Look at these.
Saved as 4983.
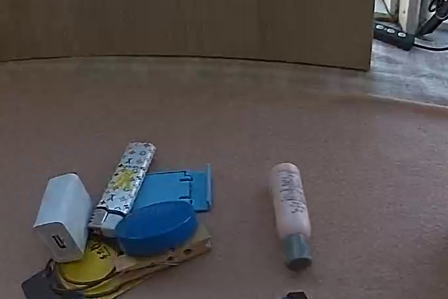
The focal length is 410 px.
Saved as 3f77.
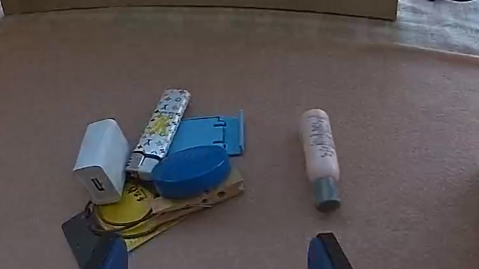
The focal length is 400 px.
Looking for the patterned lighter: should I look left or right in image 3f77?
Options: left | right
left
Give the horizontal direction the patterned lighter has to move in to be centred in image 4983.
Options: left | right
right
